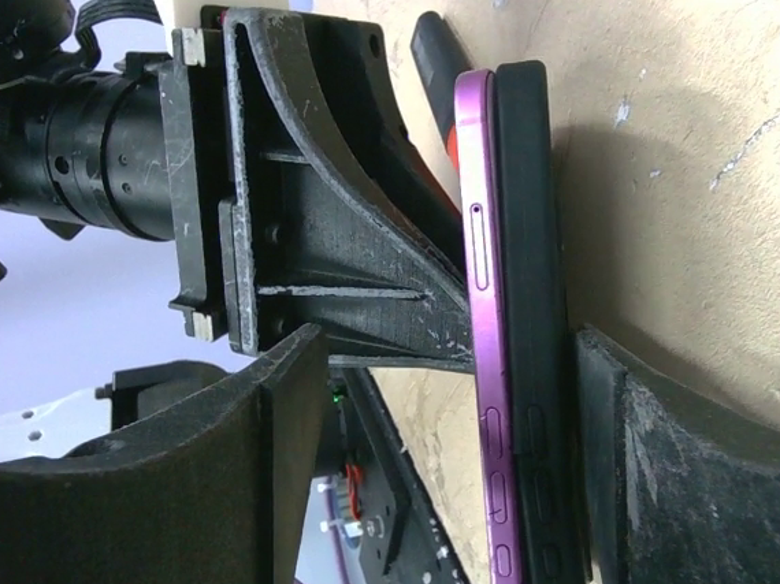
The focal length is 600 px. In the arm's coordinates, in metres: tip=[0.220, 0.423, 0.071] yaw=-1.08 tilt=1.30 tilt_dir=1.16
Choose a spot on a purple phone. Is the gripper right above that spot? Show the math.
Purple phone: pixel (476, 81)
Where the gripper would land: (629, 323)
Offset right in the picture ≈ 0.012 m (measured in the arm's xy plane; from this camera angle, the point appears left of the landing spot)
Offset up in the picture ≈ 0.061 m
Picture right, in the arm's axes = (cos(yaw), sin(yaw)) = (cos(-1.08), sin(-1.08)) = (0.471, -0.882)
Picture up, in the arm's axes = (-sin(yaw), cos(yaw)) = (0.882, 0.471)
Move = offset right * picture right + offset up * picture up = 0.012 * (0.471, -0.882) + 0.061 * (0.882, 0.471) = (0.059, 0.018) m
Target = tip + move = (0.220, 0.423) + (0.059, 0.018) = (0.279, 0.441) m
Length of the move = sqrt(0.059^2 + 0.018^2) = 0.062 m
Lined up (within 0.02 m)? 0.062 >= 0.02, so no
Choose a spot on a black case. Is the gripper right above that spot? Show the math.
Black case: pixel (545, 409)
Where the gripper would land: (629, 323)
Offset right in the picture ≈ 0.021 m (measured in the arm's xy plane; from this camera angle, the point appears left of the landing spot)
Offset up in the picture ≈ -0.016 m
Picture right, in the arm's axes = (cos(yaw), sin(yaw)) = (cos(-1.08), sin(-1.08)) = (0.471, -0.882)
Picture up, in the arm's axes = (-sin(yaw), cos(yaw)) = (0.882, 0.471)
Move = offset right * picture right + offset up * picture up = 0.021 * (0.471, -0.882) + (-0.016) * (0.882, 0.471) = (-0.004, -0.026) m
Target = tip + move = (0.220, 0.423) + (-0.004, -0.026) = (0.216, 0.397) m
Length of the move = sqrt((-0.004)^2 + (-0.026)^2) = 0.026 m
Lined up (within 0.02 m)? 0.026 >= 0.02, so no
